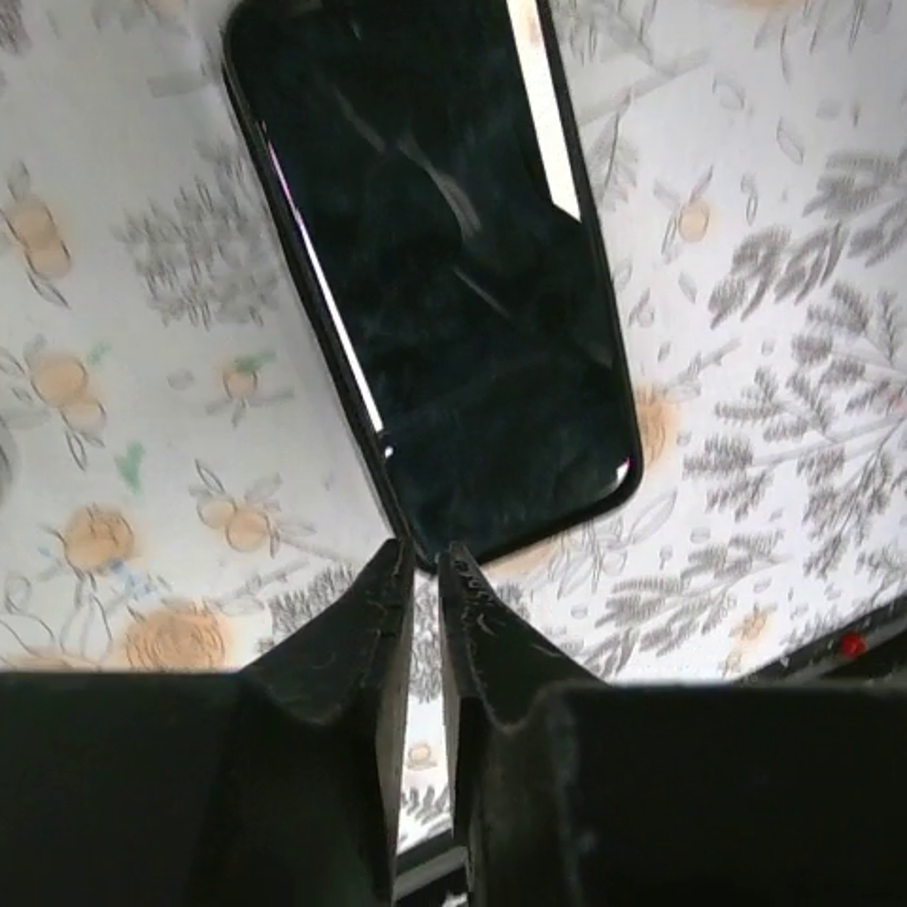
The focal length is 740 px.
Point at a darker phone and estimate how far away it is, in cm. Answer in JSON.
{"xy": [412, 133], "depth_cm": 16.7}
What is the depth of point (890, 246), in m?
0.225
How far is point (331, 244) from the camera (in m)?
0.172
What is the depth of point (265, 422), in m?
0.196
